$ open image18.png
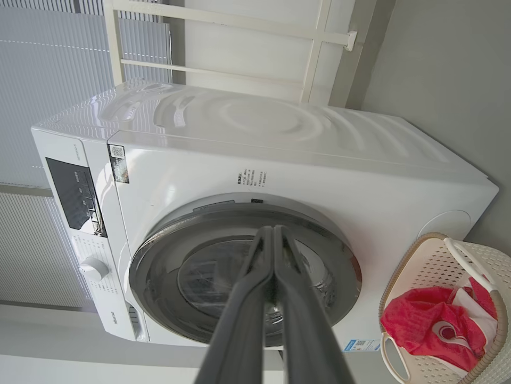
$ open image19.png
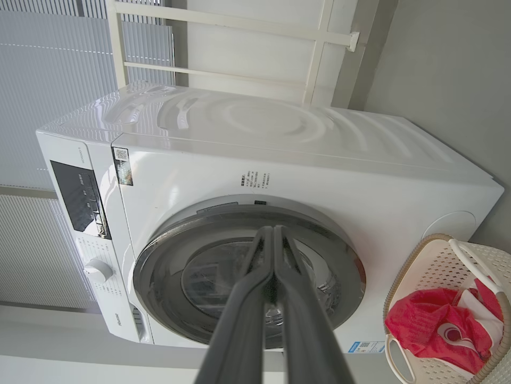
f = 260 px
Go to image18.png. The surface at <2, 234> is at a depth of 1547 mm.
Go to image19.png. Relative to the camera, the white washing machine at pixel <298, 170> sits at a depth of 436 mm.
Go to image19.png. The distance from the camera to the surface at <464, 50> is 666 mm.
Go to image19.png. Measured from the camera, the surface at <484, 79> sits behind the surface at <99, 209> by 99 mm.
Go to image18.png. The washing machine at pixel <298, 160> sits 449 mm from the camera.
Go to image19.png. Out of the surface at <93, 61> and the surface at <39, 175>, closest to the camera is the surface at <93, 61>.
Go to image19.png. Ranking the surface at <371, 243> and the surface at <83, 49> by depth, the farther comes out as the surface at <83, 49>.
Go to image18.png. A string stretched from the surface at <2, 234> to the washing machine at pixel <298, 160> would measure 1953 mm.
